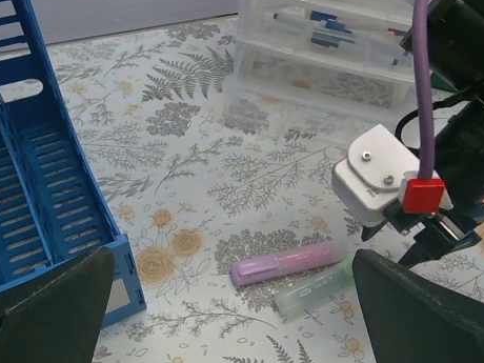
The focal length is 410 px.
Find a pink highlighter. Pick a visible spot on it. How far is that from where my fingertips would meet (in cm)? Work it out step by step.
Where the fingertips would meet: at (233, 257), depth ≈ 14.9 cm
Pink highlighter: at (271, 266), depth ≈ 38.9 cm
Forward = object depth − fingertip depth = 38.9 − 14.9 = 24.0 cm
Right of the fingertips ≈ 3.4 cm
Down from the fingertips ≈ 3.7 cm
Total distance = √(forward² + right² + down²) = √(24.0² + 3.4² + 3.7²) = 24.5 cm
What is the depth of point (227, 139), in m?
0.497
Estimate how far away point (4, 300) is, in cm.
9.4
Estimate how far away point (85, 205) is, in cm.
42.6
